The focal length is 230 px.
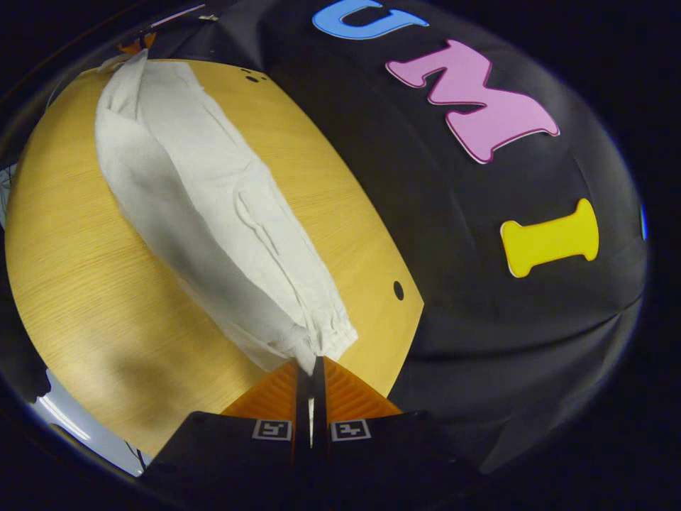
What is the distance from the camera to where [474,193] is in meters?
0.460

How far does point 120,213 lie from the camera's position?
0.474ft

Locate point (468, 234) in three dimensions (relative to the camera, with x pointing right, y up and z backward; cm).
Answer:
(33.1, 6.2, -51.8)

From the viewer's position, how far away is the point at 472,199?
0.470 metres

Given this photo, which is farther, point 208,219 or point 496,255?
point 496,255

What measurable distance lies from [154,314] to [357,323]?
315 mm

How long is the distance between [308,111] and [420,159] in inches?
15.43

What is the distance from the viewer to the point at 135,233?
0.508ft

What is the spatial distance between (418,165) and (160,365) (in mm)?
635

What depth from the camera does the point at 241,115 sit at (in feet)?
1.237

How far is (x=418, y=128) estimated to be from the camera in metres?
0.452

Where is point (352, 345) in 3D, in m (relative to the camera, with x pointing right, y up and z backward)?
(0.023, -0.168, -0.349)

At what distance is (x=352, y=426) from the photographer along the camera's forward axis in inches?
2.48

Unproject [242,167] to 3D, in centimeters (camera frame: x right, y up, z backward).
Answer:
(-14.6, 15.7, -30.3)

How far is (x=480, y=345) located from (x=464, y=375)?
11.7 centimetres

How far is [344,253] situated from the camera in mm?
436

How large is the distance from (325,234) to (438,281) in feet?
1.358

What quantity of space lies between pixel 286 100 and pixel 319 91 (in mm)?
126

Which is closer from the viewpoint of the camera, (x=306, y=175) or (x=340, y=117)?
(x=306, y=175)

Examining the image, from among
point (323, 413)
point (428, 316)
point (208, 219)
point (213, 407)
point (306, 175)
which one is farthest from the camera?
point (428, 316)

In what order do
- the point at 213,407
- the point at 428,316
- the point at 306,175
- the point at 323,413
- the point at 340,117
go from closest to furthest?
the point at 323,413 → the point at 213,407 → the point at 306,175 → the point at 340,117 → the point at 428,316

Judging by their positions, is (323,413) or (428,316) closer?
(323,413)

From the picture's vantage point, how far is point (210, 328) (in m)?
0.191
